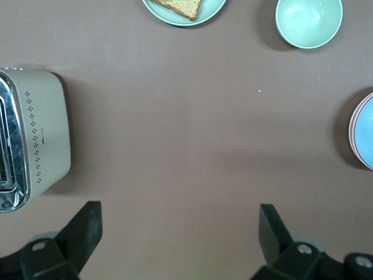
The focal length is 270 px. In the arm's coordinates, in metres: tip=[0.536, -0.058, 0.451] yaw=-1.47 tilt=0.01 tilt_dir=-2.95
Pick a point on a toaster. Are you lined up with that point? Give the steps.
Toaster: pixel (17, 140)
Going straight down, the gripper lands at: (193, 124)
Error right in the picture: about -0.290 m
Error up in the picture: about 0.002 m
Picture right, in the arm's axes = (cos(yaw), sin(yaw)) = (cos(-1.47), sin(-1.47)) = (0.101, -0.995)
Picture up, in the arm's axes = (-sin(yaw), cos(yaw)) = (0.995, 0.101)
Move = error right * picture right + error up * picture up = -0.290 * (0.101, -0.995) + 0.002 * (0.995, 0.101) = (-0.027, 0.289) m
Target = tip + move = (0.536, -0.058) + (-0.027, 0.289) = (0.509, 0.231) m
Length of the move = sqrt((-0.027)^2 + 0.289^2) = 0.290 m
Lined up (within 0.02 m)? 0.290 >= 0.02, so no
